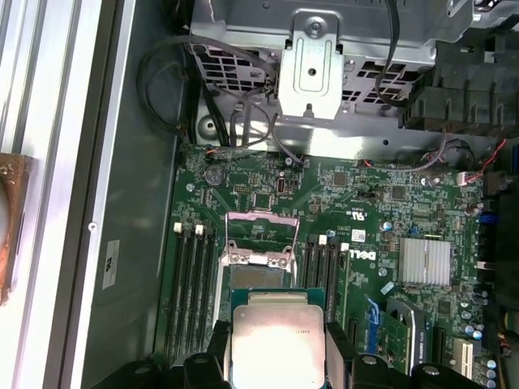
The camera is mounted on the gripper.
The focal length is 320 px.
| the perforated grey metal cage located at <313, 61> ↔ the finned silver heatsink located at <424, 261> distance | 20.7 centimeters |
